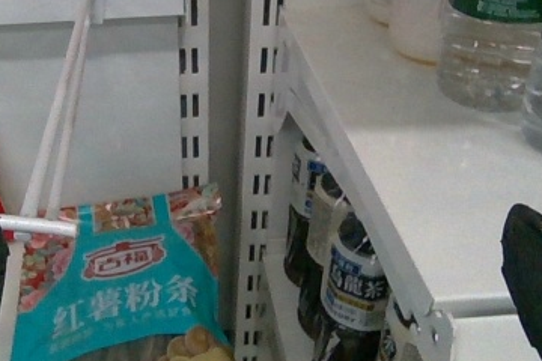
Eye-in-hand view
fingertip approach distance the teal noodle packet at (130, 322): 25 centimeters
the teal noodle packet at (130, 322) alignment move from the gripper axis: 6 centimeters to the left, 32 centimeters down
